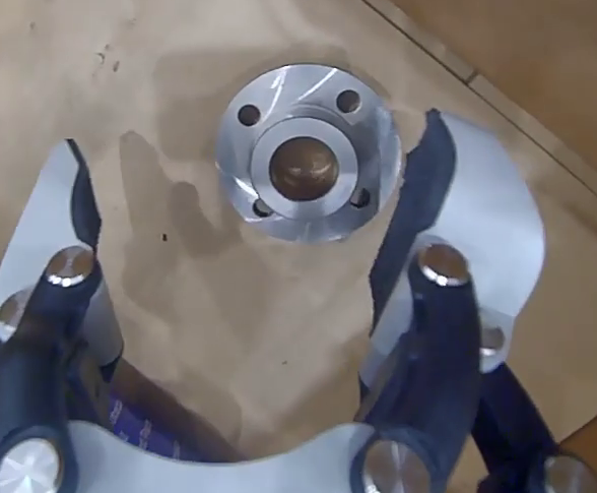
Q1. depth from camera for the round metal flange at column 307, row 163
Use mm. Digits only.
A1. 140

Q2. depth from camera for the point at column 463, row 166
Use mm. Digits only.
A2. 94

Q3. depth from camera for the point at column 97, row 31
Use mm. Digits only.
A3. 134

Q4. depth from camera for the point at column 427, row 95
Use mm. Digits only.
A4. 138

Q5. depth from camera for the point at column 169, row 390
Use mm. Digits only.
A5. 186

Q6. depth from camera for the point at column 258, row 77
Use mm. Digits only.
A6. 132

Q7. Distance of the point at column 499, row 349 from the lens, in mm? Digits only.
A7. 86

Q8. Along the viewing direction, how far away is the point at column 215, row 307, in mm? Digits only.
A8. 171

